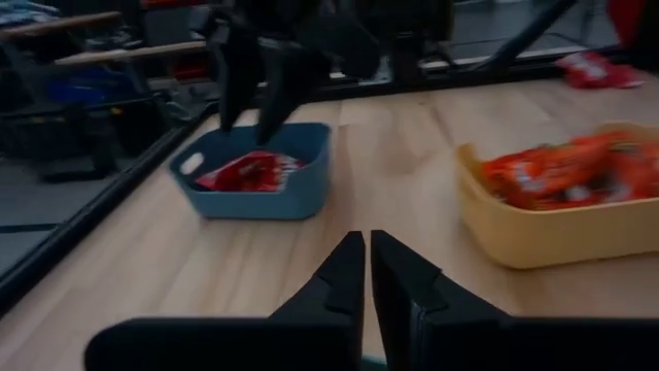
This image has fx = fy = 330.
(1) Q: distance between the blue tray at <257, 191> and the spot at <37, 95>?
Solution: 3356 mm
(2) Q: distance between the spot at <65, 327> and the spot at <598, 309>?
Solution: 364 mm
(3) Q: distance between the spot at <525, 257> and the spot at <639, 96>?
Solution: 395 mm
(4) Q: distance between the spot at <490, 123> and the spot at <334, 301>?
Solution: 436 mm
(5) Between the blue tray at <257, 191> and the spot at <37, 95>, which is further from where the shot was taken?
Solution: the spot at <37, 95>
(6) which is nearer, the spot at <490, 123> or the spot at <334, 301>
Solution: the spot at <334, 301>
